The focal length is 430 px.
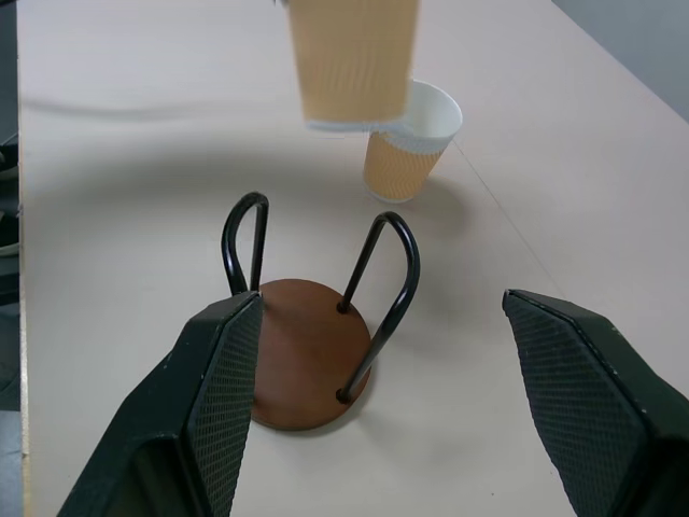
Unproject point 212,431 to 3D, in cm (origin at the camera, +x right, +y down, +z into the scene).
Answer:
(-2.0, 2.7, 6.6)

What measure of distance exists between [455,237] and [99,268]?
0.942 feet

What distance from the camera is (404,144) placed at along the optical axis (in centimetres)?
33.0

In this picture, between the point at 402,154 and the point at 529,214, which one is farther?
the point at 529,214

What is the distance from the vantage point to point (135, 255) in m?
0.31

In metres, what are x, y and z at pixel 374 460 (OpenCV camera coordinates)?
(0.022, 0.123, 0.258)

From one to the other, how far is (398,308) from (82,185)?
291 millimetres

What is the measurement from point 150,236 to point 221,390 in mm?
283

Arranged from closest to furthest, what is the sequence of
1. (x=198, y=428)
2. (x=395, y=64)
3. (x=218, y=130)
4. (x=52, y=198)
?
(x=198, y=428) < (x=395, y=64) < (x=52, y=198) < (x=218, y=130)

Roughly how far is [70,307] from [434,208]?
11.86 inches

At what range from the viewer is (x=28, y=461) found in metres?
0.23

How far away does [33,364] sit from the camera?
0.26m

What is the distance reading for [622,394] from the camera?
0.208ft

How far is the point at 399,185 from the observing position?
0.37 m

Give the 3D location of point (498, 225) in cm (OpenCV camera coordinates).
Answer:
(15.1, -3.1, 40.0)

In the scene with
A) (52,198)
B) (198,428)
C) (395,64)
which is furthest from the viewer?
(52,198)

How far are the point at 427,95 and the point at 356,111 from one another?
0.534 ft

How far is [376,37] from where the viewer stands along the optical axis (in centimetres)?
19.6

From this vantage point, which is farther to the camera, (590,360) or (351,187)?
(351,187)

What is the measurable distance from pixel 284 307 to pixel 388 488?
0.13 m

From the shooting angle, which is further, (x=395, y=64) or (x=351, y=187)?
(x=351, y=187)

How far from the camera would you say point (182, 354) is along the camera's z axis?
0.229 feet

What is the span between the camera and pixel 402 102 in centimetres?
22.5
